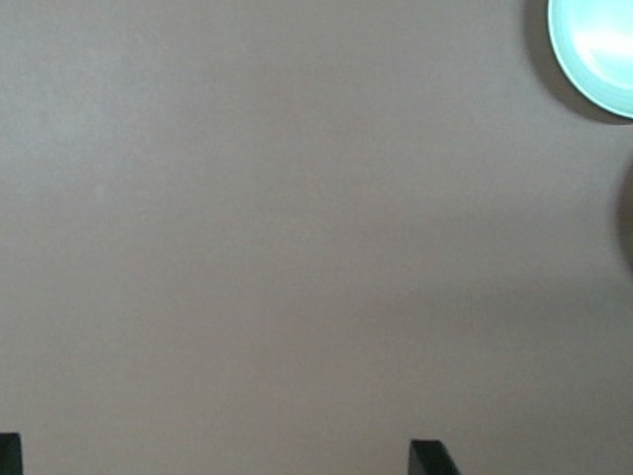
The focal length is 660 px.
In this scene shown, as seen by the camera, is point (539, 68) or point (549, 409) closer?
point (539, 68)

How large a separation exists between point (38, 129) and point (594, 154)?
531mm

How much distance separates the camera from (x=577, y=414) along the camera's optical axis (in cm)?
68.4

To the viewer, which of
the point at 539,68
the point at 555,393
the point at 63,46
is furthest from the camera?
the point at 555,393

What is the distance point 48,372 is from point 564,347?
513 mm

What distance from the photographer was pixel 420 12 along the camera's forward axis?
615 millimetres

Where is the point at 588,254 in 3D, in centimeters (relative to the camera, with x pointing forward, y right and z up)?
(66.1, 26.2, -1.6)

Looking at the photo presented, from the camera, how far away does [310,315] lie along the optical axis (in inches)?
25.48

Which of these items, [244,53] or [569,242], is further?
[569,242]

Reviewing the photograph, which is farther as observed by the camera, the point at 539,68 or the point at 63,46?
the point at 539,68

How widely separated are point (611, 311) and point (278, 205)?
345 millimetres

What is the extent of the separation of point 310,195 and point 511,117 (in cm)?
20.4

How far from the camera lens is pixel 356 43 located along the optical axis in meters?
0.61

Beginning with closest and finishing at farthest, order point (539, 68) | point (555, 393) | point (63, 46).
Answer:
point (63, 46), point (539, 68), point (555, 393)

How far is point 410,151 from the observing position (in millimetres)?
632

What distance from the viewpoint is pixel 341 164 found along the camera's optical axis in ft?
2.06

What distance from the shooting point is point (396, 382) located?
2.179 feet

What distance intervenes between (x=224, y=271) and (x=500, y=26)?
348 mm

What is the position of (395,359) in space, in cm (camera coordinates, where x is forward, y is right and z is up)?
(66.1, 7.6, -12.0)

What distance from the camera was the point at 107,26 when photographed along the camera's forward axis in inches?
23.32

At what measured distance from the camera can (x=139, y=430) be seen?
65.0 cm

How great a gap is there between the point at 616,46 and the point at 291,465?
20.09 inches

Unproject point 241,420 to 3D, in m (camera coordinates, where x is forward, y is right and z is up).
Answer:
(0.657, -0.076, -0.183)
